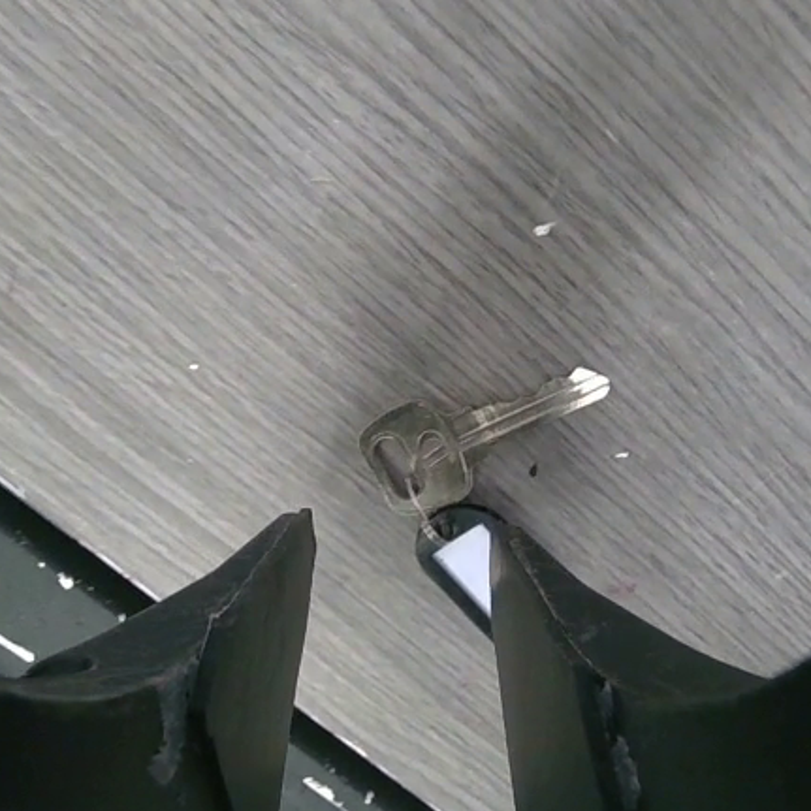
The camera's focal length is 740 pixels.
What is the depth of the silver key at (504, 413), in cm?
15.5
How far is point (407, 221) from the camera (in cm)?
14.0
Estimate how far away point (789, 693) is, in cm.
3.8
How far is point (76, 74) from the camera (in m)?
0.14
